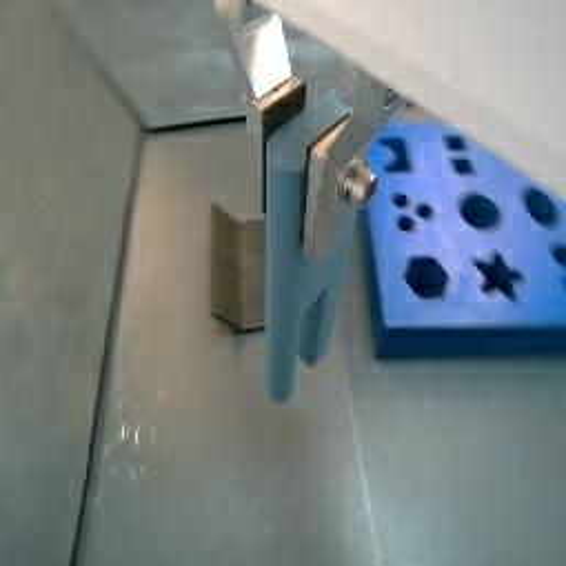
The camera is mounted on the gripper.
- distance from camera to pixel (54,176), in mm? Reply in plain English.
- Estimated at 400mm.
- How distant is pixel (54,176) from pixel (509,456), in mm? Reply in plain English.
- I'd say 525mm.
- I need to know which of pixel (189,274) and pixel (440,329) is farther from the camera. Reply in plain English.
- Looks like pixel (189,274).
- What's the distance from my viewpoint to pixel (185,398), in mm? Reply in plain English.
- Around 347mm.
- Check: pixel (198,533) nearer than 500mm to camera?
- yes
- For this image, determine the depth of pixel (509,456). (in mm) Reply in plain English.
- Close to 313mm.
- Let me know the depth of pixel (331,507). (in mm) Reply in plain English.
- Pixel (331,507) sits about 298mm away.
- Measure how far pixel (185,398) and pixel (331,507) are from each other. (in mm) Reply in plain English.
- Close to 159mm.
